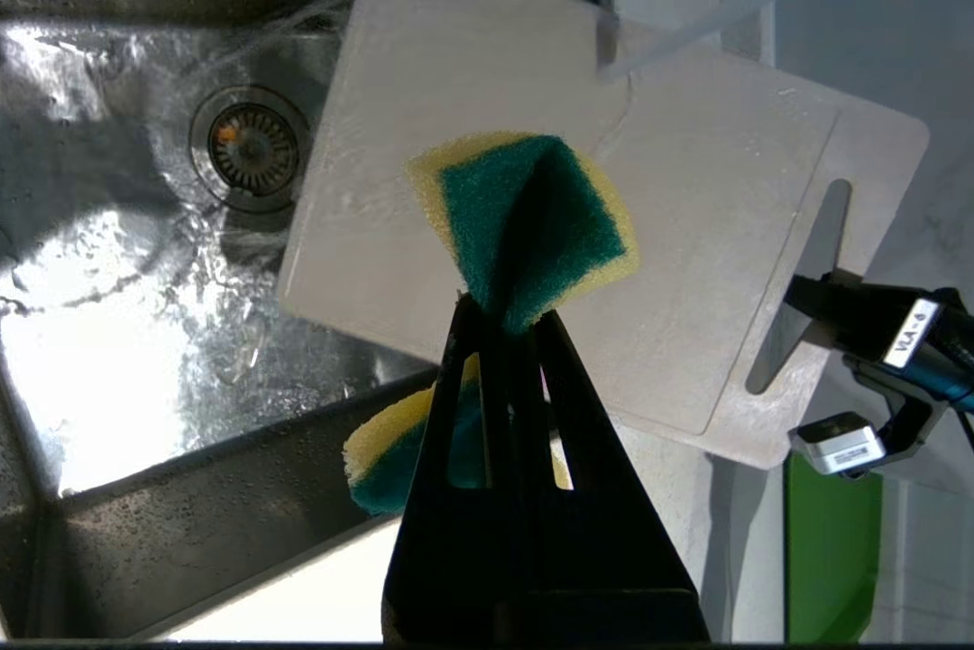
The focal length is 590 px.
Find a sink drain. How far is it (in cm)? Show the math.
Pixel: (249, 127)
Opposite edges: (237, 209), (257, 87)
Size in the image = sqrt((257 - 237)**2 + (209 - 87)**2) = 124 px
Real size ~ 11.5 cm
Distance from the camera = focal length * real size / size in the image = 590 * 11.5 / 124 = 54.7 cm
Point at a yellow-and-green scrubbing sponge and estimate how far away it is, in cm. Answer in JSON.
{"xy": [506, 195], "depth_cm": 12.6}
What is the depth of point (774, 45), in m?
0.56
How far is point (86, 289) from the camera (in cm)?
47.7
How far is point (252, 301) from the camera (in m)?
0.55
